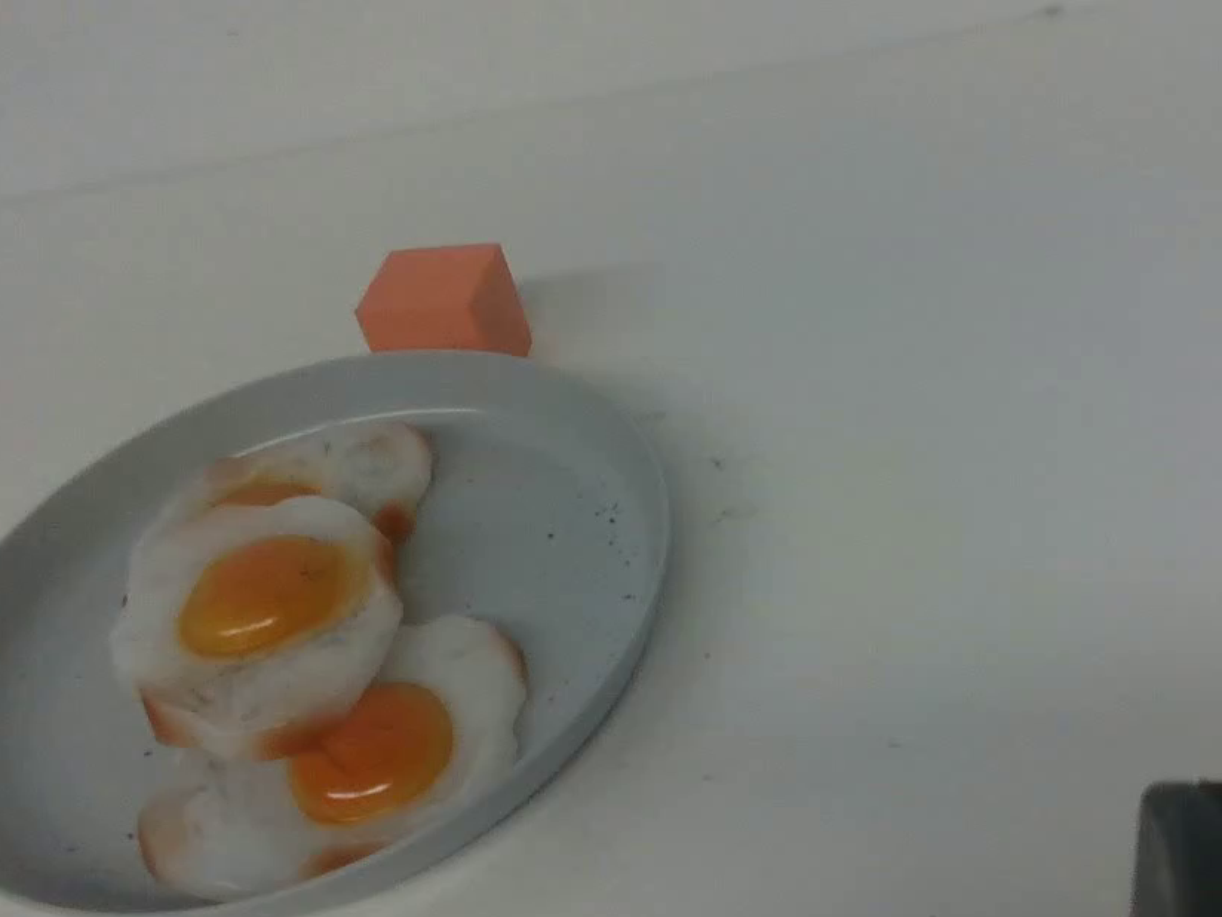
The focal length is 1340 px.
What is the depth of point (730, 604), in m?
0.33
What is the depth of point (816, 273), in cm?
43.2
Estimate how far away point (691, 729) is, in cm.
30.8
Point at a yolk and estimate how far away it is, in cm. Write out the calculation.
Location: (374, 766)
Endpoints: (310, 818), (440, 701)
Apparent span = sqrt((440 - 310)^2 + (818 - 701)^2) = 175 px
Physical span: about 3.7 cm
Distance = focal length * physical span / apparent span = 1340 * 3.7 / 175 = 28.3 cm
